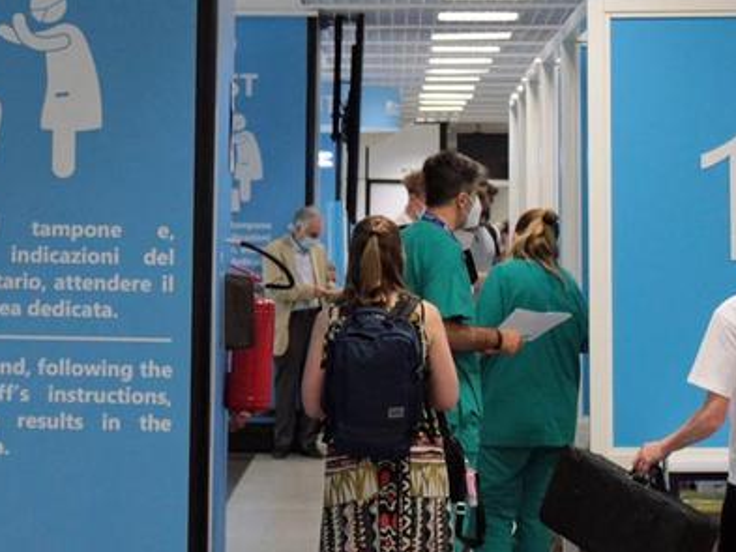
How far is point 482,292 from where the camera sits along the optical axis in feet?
25.4

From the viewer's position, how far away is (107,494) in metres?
5.99

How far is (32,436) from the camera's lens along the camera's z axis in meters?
5.97

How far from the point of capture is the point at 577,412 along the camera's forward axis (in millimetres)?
7765

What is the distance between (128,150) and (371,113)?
21.2 metres

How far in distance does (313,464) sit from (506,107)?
756 inches

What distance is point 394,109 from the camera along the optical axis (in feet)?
91.4

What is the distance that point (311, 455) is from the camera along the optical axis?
1386 cm

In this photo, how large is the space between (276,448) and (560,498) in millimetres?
8087

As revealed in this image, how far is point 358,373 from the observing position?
19.7ft

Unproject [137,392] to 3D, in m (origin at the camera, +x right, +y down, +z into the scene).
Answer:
(-0.63, 0.32, 5.96)

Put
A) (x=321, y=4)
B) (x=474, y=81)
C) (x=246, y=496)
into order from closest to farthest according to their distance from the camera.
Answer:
(x=246, y=496)
(x=321, y=4)
(x=474, y=81)

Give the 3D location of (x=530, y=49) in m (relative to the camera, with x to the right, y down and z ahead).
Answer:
(1.55, -2.16, 20.88)

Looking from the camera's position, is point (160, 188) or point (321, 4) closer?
point (160, 188)

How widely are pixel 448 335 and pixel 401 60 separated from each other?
15065mm

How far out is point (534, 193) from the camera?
1700 cm

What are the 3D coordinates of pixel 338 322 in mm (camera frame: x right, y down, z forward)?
(-86, 131, 6138)

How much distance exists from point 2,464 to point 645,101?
2516 mm

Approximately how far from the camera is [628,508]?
5.75 meters

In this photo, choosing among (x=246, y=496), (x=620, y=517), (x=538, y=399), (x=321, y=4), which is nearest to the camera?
(x=620, y=517)

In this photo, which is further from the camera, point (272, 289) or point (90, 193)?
point (272, 289)

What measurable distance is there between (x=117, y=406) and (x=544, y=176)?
9755 mm

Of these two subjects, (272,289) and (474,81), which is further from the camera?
(474,81)
